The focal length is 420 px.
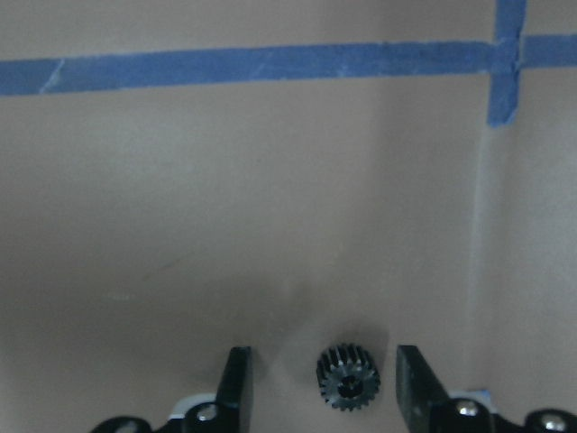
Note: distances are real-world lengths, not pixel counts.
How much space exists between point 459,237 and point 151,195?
107 millimetres

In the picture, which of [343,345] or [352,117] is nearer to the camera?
[352,117]

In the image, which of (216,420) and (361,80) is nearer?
(216,420)

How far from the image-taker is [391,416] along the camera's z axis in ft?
0.546

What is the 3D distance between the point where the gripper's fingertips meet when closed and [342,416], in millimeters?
22

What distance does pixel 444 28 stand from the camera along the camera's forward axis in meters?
0.129

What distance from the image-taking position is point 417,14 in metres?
0.128

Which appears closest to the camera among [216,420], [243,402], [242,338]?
[216,420]

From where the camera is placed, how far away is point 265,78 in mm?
130

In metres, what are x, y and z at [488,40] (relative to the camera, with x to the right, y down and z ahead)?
(0.062, -0.056, 0.131)

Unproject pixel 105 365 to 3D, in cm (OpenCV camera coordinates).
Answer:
(-6.7, 5.4, 15.2)

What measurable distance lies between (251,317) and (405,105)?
89 millimetres

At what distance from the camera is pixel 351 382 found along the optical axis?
6.02 inches

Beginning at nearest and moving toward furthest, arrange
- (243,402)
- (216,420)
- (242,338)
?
(216,420), (243,402), (242,338)

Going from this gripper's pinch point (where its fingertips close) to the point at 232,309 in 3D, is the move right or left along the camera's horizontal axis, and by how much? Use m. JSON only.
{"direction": "left", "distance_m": 0.033}

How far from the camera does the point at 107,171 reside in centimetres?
13.4

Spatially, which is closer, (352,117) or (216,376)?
(352,117)

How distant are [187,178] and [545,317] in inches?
5.61

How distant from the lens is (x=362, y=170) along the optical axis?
0.139 m

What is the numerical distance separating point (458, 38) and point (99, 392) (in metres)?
0.175

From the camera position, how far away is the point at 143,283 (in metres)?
0.145

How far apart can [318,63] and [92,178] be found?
3.17 inches

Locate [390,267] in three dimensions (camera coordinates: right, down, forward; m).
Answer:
(0.036, 0.018, 0.149)

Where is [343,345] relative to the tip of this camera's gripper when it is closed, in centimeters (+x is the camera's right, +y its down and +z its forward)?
(0.7, -1.0, -0.4)

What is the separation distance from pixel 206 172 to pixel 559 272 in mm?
133

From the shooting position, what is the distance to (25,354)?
14.9 centimetres

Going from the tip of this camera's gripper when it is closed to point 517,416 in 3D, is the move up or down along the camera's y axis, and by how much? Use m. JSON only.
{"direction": "down", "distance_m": 0.024}
